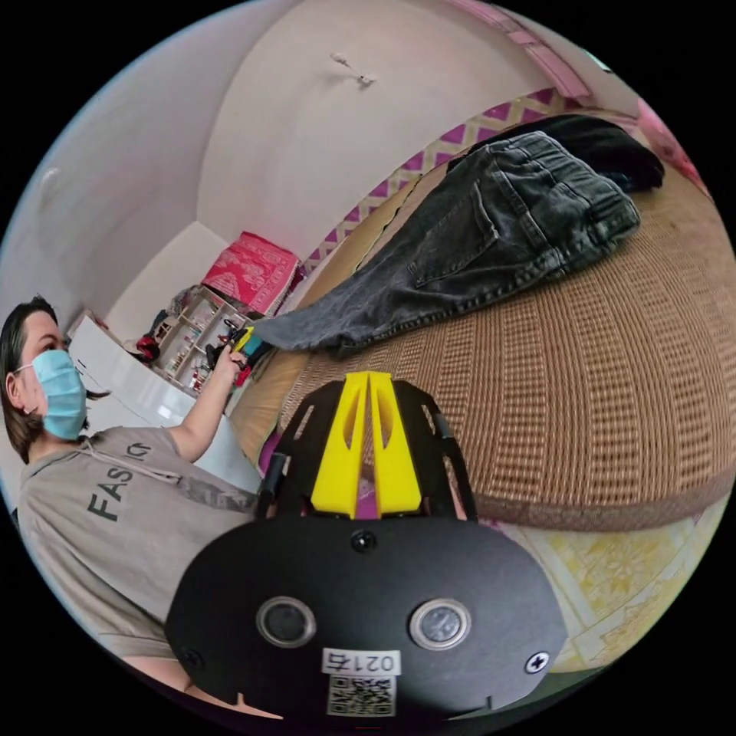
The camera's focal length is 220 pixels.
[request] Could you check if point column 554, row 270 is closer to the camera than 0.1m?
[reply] no
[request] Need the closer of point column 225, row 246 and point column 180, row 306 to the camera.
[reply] point column 180, row 306
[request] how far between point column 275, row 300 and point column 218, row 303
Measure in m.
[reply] 0.84
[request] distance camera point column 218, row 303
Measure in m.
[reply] 2.36
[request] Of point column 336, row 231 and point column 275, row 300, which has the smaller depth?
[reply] point column 336, row 231
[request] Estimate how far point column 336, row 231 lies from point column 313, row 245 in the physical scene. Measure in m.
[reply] 0.42
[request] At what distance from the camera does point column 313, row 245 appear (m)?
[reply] 2.32
